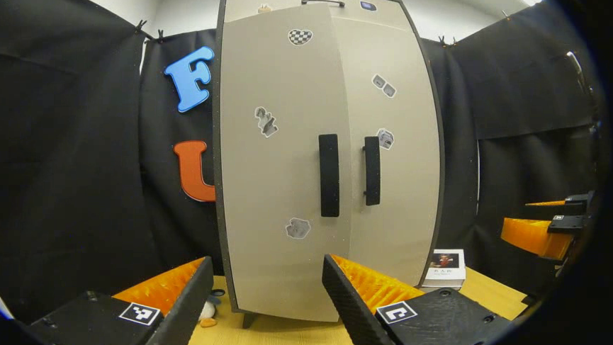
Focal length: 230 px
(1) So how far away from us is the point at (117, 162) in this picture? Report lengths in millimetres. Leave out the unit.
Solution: 681
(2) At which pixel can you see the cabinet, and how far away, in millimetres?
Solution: (328, 149), 357 mm
